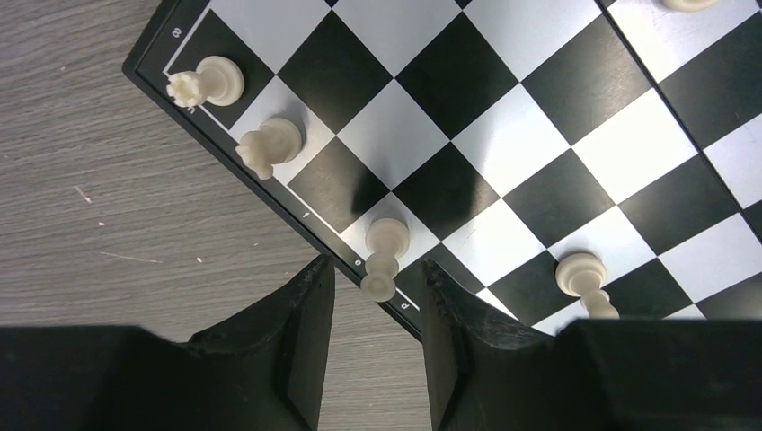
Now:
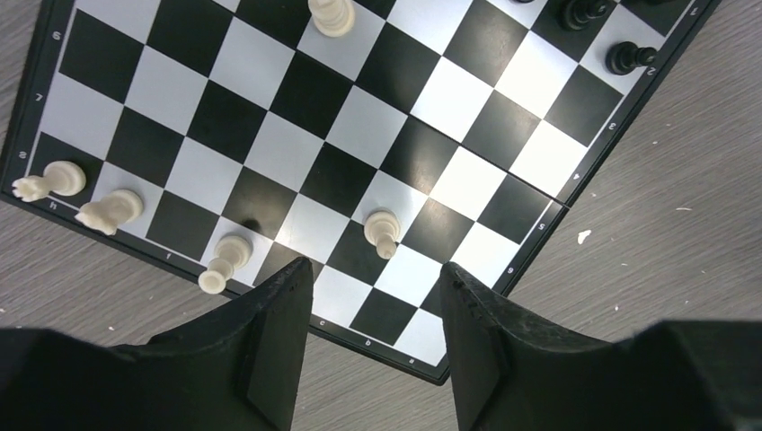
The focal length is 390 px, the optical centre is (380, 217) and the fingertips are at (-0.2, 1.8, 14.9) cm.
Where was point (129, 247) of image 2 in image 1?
[272, 197]
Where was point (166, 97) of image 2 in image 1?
[380, 17]
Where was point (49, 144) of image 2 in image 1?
[213, 28]
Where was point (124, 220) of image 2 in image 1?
[279, 162]
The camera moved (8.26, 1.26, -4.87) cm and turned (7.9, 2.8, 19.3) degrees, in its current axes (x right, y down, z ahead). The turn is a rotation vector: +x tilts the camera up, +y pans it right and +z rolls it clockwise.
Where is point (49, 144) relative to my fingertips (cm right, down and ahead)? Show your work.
Match in image 1: (213, 28)
Lens distortion: small
With the camera's turn undone = (213, 28) rotated by (-7.9, -2.8, -19.3) degrees = (155, 152)
Parallax in x = 155 - 49 = 106 px
Pixels from centre = 155 - 380 = -225 px
Depth = (focal length * move right - pixels from centre * move ahead) / parallax = (390 * 8.26 - (-225) * (-4.87)) / 106 = (3221.4 - 1095.75) / 106 = 2125.65 / 106 = 20.1 cm
Right of the camera ≈ -17.3 cm
Down from the camera ≈ -3.8 cm
Offset = (right, down, depth) - fingertips = (-17.3, -3.8, 20.1) - (-0.2, 1.8, 14.9) = (-17.1, -5.6, 5.2) cm
If I closed now, would that point be between the fingertips? no
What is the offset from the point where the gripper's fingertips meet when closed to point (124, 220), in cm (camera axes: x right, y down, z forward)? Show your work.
Match in image 1: (279, 162)
Lens distortion: small
With the camera's turn undone = (279, 162) rotated by (-7.9, -2.8, -19.3) degrees = (255, 255)
Parallax in x = 255 - 124 = 131 px
Pixels from centre = 255 - 380 = -125 px
Depth = (focal length * move right - pixels from centre * move ahead) / parallax = (390 * 8.26 - (-125) * (-4.87)) / 131 = (3221.4 - 608.75) / 131 = 2612.65 / 131 = 19.9 cm
Right of the camera = (x - centre x) * depth / focal length = (124 - 380) * 19.9 / 390 = -13.1 cm
Down from the camera = (y - centre y) * depth / focal length = (220 - 217) * 19.9 / 390 = 0.2 cm
Offset = (right, down, depth) - fingertips = (-13.1, 0.2, 19.9) - (-0.2, 1.8, 14.9) = (-12.9, -1.6, 5.0) cm
If I closed now, would that point be between the fingertips? no
